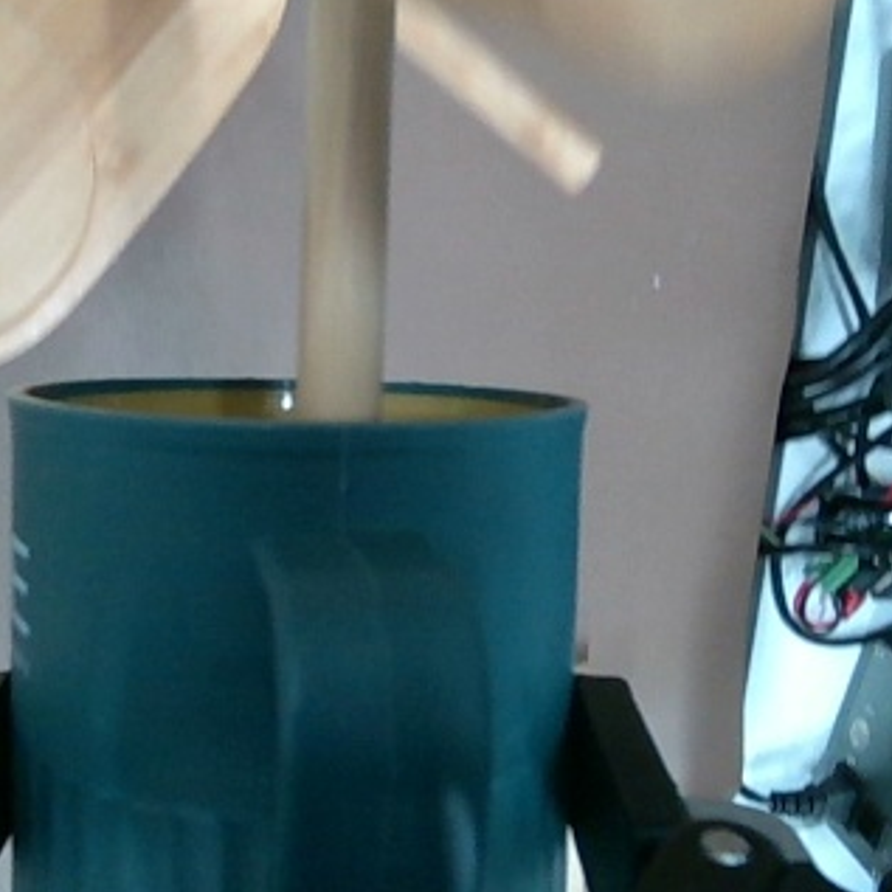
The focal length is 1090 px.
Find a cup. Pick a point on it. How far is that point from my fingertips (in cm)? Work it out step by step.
Where the fingertips would meet: at (292, 754), depth ~ 16.4 cm
Cup: at (296, 668), depth ~ 9.9 cm
Forward = object depth - fingertip depth = 9.9 - 16.4 = -6.5 cm
Right of the fingertips ~ 0.5 cm
Down from the fingertips ~ -3.3 cm
Total distance = sqrt(forward**2 + right**2 + down**2) = sqrt((-6.5)**2 + 0.5**2 + (-3.3)**2) = 7.3 cm
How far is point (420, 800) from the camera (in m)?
0.102
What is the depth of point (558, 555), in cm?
12.8
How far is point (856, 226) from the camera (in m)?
0.452
